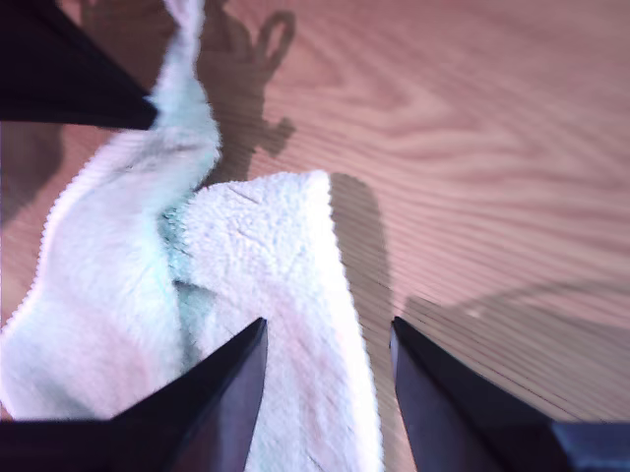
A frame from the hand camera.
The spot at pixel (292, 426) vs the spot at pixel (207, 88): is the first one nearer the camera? yes
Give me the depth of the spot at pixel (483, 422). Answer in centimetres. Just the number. 7.7
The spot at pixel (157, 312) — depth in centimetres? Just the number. 21.7
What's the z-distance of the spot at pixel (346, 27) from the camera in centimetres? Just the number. 22.5
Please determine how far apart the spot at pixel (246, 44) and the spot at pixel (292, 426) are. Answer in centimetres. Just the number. 19.9
